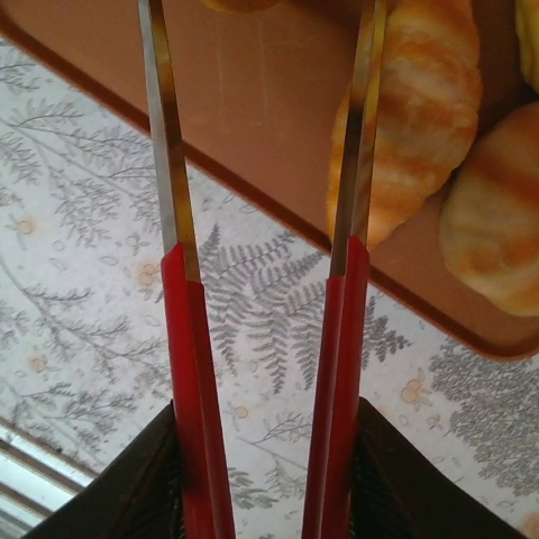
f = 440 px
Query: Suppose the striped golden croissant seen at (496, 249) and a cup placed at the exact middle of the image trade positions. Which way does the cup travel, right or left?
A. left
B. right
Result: B
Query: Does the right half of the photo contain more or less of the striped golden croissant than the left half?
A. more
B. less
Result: A
